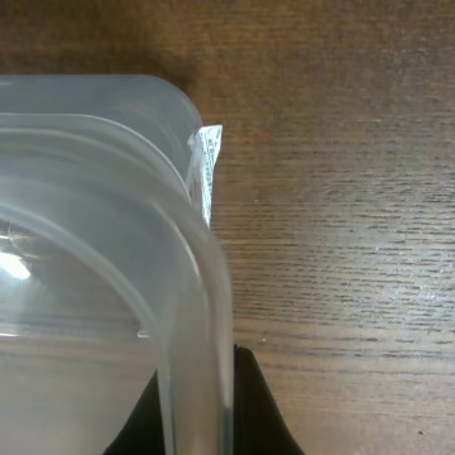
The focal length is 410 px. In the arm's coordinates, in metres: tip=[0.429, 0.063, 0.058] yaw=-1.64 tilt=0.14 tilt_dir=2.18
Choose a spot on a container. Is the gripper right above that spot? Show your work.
Container: at (8, 273)
Where the gripper would land: (208, 233)
Gap right in the picture ≈ -0.083 m
Gap up in the picture ≈ -0.023 m
Picture right, in the arm's axes = (cos(yaw), sin(yaw)) = (cos(-1.64), sin(-1.64)) = (-0.069, -0.998)
Picture up, in the arm's axes = (-sin(yaw), cos(yaw)) = (0.998, -0.069)
Move = gap right · picture right + gap up · picture up = -0.083 · (-0.069, -0.998) + (-0.023) · (0.998, -0.069) = (-0.017, 0.084) m
New position = tip + move = (0.429, 0.063) + (-0.017, 0.084) = (0.412, 0.147) m
Distance to move = √((-0.017)² + 0.084²) = 0.086 m
Lined up (within 0.02 m)? 0.086 ≥ 0.02, so no
